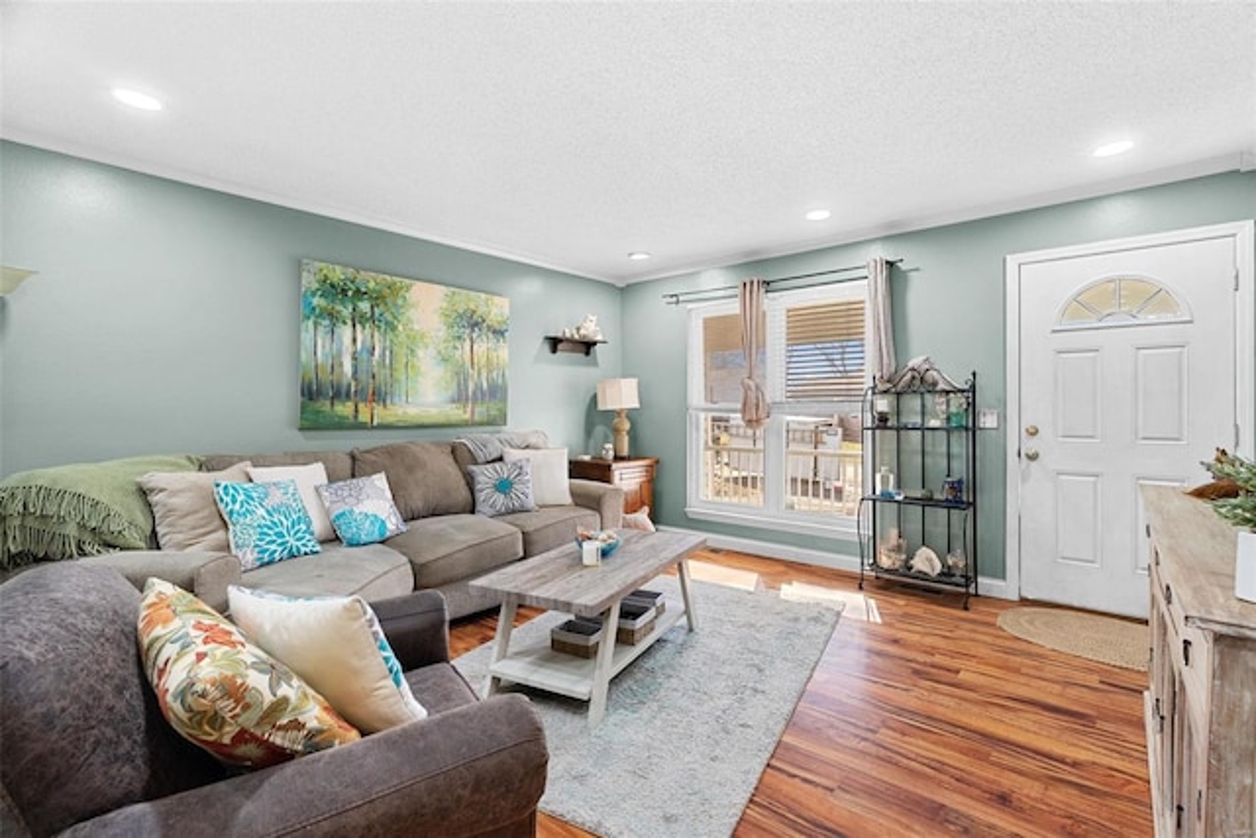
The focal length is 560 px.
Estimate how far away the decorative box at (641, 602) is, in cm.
278.3
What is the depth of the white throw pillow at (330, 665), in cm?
109.9
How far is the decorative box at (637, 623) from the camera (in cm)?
254.5
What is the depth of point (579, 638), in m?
2.41
